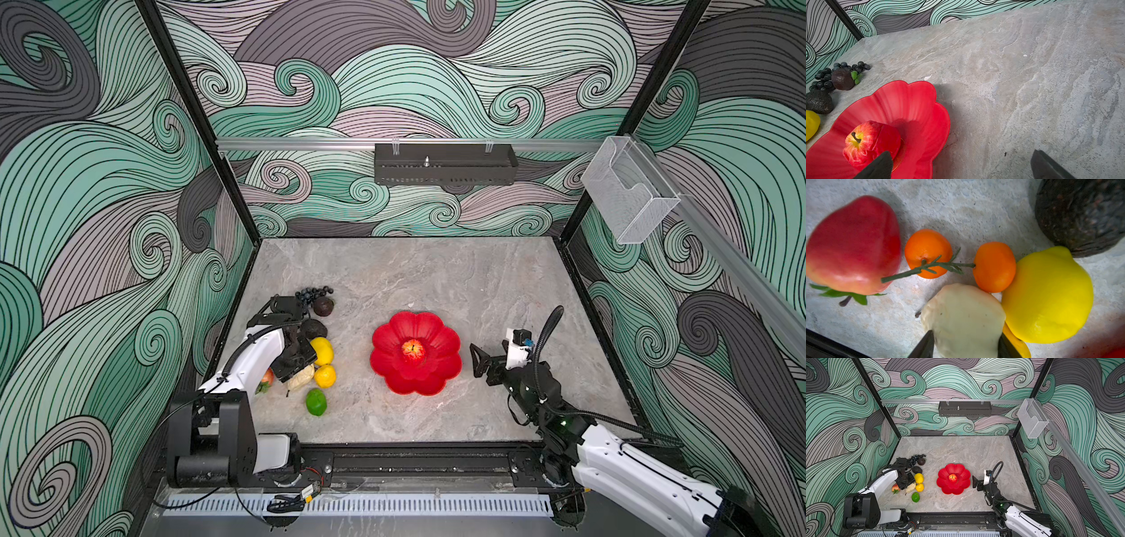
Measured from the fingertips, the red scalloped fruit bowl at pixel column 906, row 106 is 23.1cm away.
